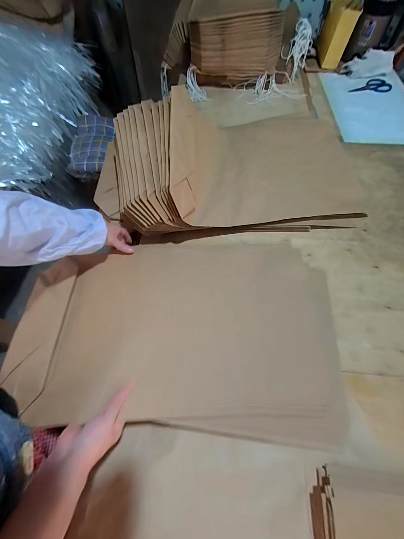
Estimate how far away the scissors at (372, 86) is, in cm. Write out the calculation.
Edge pixels: (349, 90), (390, 90)
Real span across the line of sight ≈ 17.3 cm
Span in pixels = 390 - 349 = 41 px
Focal length ≈ 230 px
Depth = focal length × real span / span in pixels = 230 × 17.3 / 41 = 97.0 cm
